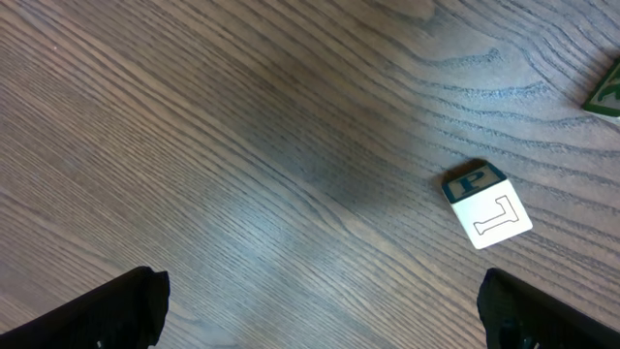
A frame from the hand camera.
how far do I still have to push forward to be even with the teal-green cube
(in mm)
Answer:
75
what correction lines the end effector up with the teal-green cube? horizontal and vertical
(in mm) Count right and down as positive.
Answer:
137, -37
